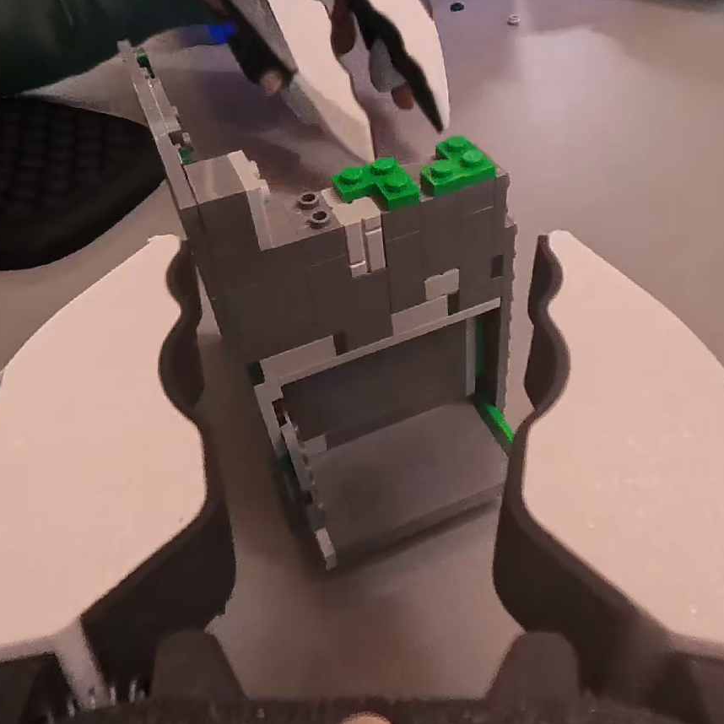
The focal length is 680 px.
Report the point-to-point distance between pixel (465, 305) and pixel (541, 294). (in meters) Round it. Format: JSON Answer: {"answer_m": 0.06}
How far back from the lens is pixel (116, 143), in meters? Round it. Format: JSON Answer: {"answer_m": 0.37}
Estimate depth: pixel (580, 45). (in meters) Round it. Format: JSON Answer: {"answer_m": 0.44}
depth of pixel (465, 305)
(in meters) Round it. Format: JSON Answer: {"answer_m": 0.18}
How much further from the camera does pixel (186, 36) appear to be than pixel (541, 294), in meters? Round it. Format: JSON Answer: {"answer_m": 0.39}
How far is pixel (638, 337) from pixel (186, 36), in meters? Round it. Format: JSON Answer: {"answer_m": 0.52}
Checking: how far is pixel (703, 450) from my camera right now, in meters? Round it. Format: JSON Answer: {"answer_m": 0.08}
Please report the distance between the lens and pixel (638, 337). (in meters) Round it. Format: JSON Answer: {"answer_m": 0.10}
